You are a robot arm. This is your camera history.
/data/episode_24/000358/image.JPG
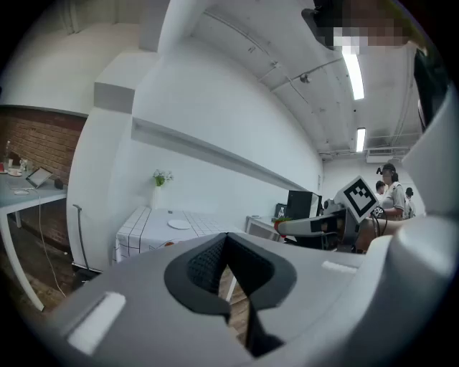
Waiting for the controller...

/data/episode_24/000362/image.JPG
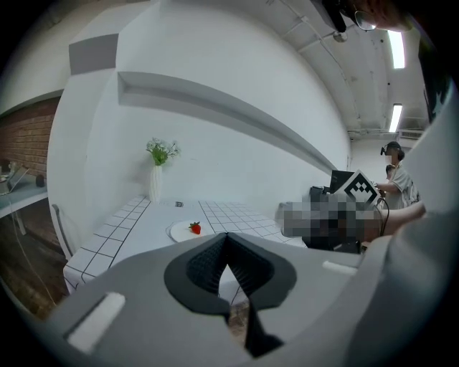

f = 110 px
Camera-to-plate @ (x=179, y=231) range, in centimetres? approximately 33.8 cm
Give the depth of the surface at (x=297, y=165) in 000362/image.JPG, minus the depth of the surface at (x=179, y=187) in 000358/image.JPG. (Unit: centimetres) 16.5 cm
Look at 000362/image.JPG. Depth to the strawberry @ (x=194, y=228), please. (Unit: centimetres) approximately 35.3 cm
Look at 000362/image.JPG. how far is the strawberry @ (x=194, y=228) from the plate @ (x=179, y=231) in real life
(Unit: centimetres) approximately 5.4 cm
